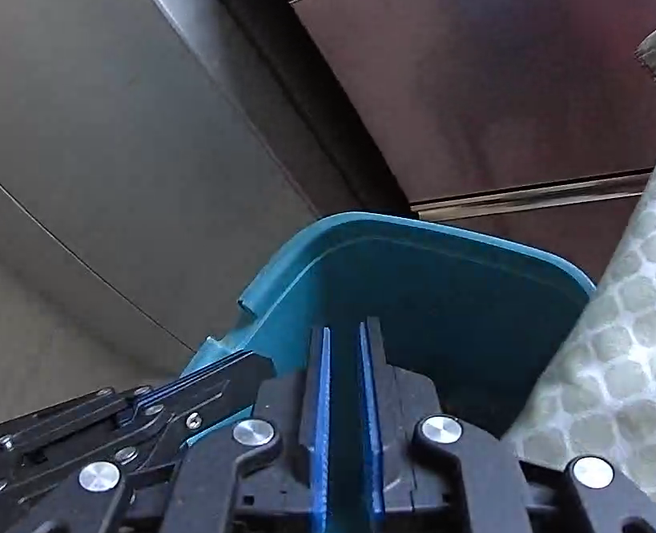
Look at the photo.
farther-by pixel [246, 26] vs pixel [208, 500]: 14.7 inches
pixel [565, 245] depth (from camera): 22.7 inches
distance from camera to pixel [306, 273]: 11.9 inches
